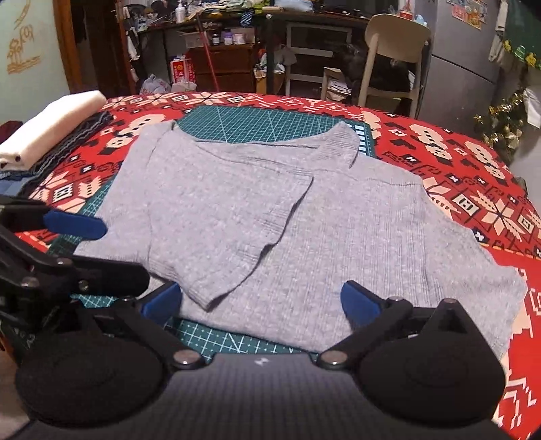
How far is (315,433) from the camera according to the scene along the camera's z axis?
3.2 cm

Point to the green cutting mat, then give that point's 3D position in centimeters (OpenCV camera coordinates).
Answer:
[236,125], at (-3.5, -14.4, 35.0)

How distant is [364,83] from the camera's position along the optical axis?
31.07 inches

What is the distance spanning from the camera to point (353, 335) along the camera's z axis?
65 millimetres

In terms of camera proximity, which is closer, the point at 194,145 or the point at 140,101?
the point at 194,145

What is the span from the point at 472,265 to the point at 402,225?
78 millimetres

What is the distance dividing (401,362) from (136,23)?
2389 mm

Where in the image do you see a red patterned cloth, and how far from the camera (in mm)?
(473, 176), 267 mm

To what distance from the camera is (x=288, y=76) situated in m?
1.632

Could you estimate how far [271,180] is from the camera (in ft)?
0.741

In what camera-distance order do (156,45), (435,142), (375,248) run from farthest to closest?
(156,45)
(435,142)
(375,248)

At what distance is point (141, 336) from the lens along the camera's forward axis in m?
0.061

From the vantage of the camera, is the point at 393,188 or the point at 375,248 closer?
the point at 375,248

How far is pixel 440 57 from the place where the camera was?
0.902 m

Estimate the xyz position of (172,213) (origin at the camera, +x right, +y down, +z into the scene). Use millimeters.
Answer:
(-75, -8, 206)

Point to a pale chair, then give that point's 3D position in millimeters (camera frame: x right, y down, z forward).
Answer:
(392, 50), at (512, -667, 704)

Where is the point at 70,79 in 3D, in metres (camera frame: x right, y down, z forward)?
(-1.311, -0.989, 1.131)

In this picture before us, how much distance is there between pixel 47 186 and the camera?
26.4cm

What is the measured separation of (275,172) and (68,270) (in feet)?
0.626
